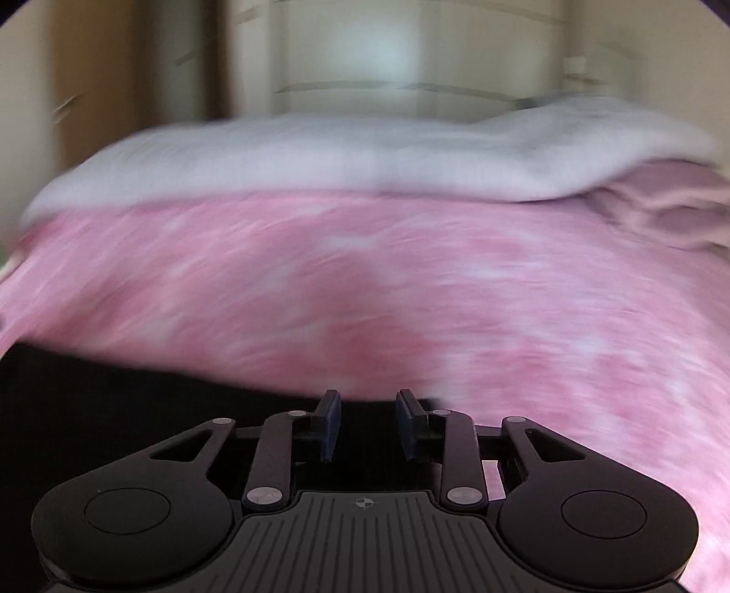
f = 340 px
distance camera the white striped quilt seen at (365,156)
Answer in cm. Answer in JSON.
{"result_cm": 59.0}
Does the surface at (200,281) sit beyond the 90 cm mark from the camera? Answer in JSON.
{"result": false}
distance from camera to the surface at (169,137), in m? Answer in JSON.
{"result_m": 0.743}
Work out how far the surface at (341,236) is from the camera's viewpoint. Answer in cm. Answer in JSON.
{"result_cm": 49.0}
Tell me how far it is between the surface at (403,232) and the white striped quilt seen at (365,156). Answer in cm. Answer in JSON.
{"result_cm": 20.3}
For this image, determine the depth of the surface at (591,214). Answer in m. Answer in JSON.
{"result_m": 0.621}
